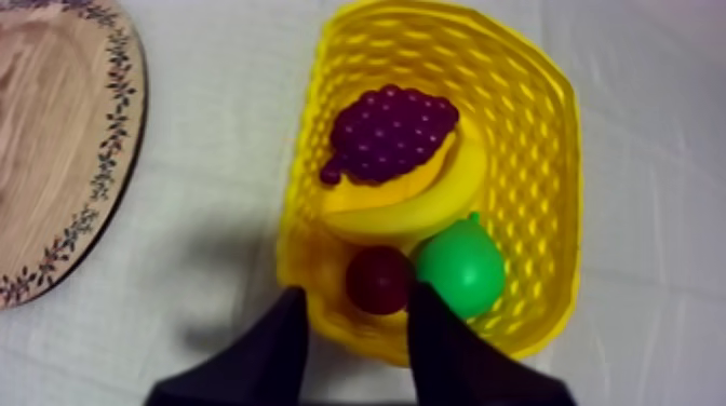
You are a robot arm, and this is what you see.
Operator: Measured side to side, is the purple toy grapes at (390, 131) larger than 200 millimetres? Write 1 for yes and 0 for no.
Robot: 0
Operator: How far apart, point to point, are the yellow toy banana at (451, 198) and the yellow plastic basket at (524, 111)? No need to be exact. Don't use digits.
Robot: ninety millimetres
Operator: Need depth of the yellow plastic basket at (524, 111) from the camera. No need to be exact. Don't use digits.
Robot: three hundred three millimetres
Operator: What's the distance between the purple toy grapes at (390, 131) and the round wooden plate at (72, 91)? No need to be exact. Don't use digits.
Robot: two hundred sixty-two millimetres
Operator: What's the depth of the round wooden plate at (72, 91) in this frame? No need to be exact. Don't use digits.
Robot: two hundred seventy millimetres
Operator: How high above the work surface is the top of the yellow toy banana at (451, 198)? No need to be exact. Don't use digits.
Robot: thirty-five millimetres
